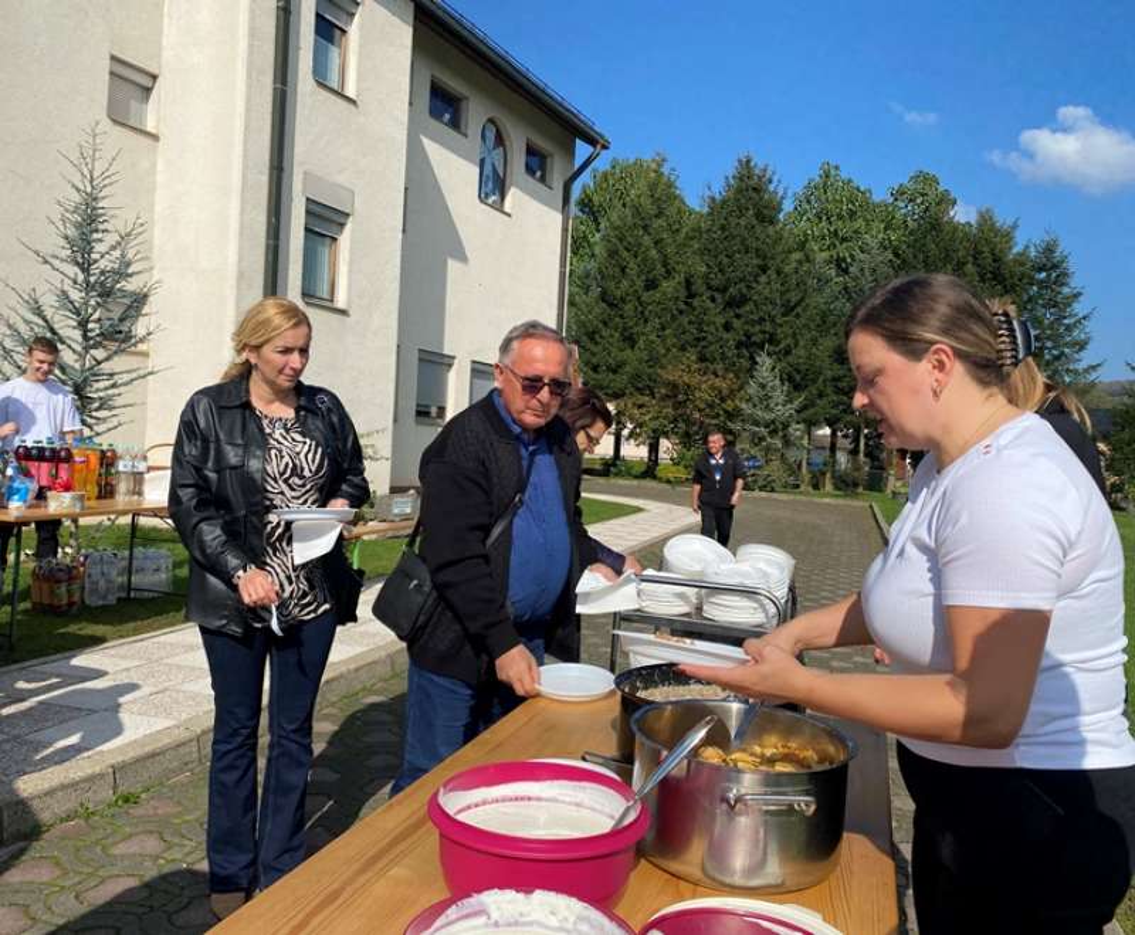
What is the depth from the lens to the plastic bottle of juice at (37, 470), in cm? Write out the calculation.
Edges: (37, 442), (37, 498)
Actual size across the view ≈ 37.0 cm
Apparent size = 498 − 442 = 56 px
Focal length ≈ 950 px
Depth = focal length × actual size ÷ apparent size = 950 × 37.0 ÷ 56 = 627.7 cm
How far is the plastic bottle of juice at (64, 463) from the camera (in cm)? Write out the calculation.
Edges: (68, 441), (67, 491)
Actual size across the view ≈ 33.4 cm
Apparent size = √((68 − 67)² + (491 − 441)²) = 50 px
Depth = focal length × actual size ÷ apparent size = 950 × 33.4 ÷ 50 = 634.6 cm
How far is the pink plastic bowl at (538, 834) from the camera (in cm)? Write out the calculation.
Edges: (430, 823), (649, 823)
Actual size across the view ≈ 31.0 cm
Apparent size = 649 − 430 = 219 px
Depth = focal length × actual size ÷ apparent size = 950 × 31.0 ÷ 219 = 134.5 cm
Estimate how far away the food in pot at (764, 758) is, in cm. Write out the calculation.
Edges: (697, 757), (827, 758)
Actual size across the view ≈ 24.8 cm
Apparent size = √((827 − 697)² + (758 − 757)²) = 130 px
Depth = focal length × actual size ÷ apparent size = 950 × 24.8 ÷ 130 = 181.2 cm
